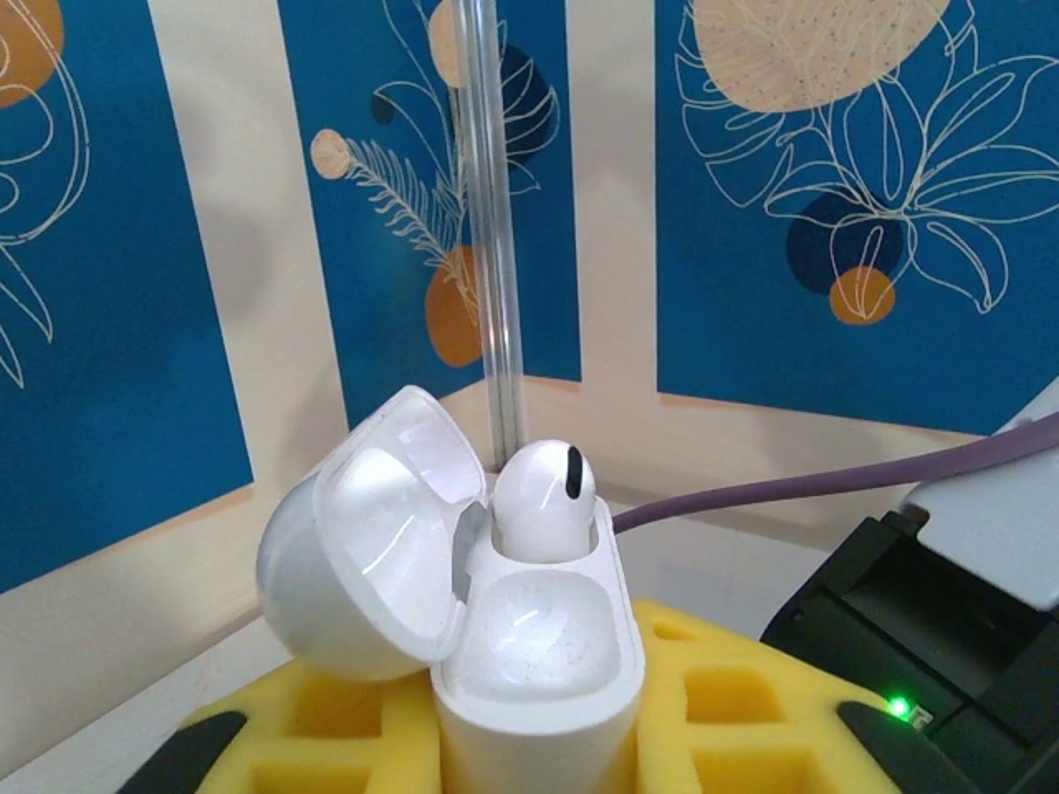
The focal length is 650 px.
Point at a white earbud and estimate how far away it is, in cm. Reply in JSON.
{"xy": [546, 487], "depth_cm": 8.9}
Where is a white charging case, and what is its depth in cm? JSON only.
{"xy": [388, 583], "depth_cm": 5.8}
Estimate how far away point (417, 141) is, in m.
0.78
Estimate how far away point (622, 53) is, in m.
0.73
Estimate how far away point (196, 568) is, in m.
0.61
